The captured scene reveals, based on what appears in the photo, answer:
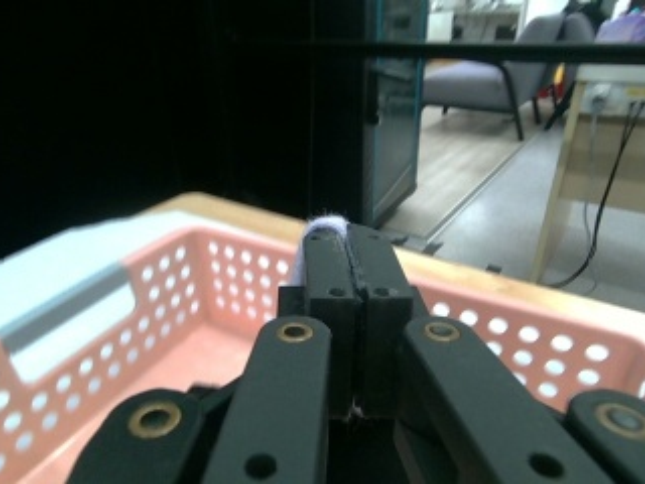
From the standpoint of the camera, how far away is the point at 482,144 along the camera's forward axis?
295.8 cm

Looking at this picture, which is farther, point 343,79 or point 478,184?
point 478,184

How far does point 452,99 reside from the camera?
3.04 metres

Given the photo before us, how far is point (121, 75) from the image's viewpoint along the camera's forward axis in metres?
1.21

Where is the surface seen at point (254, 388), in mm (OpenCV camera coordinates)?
(-9, 20, 59)

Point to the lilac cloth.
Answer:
(325, 224)

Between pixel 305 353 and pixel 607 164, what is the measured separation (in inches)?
56.07

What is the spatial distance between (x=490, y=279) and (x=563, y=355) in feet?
0.66

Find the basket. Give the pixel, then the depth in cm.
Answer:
(63, 343), 33.5 cm

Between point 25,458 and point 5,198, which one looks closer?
point 25,458

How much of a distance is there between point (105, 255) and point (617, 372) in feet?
1.45

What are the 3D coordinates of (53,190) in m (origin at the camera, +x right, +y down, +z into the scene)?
(-0.711, -0.136, 1.124)

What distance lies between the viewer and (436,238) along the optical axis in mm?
1825

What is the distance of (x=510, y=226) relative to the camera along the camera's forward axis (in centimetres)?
188.9

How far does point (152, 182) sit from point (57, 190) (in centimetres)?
30.8

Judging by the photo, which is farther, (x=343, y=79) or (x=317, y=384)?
(x=343, y=79)

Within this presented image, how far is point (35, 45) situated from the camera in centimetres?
100.2

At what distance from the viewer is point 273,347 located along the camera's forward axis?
0.222 feet

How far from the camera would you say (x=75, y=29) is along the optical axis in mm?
1071
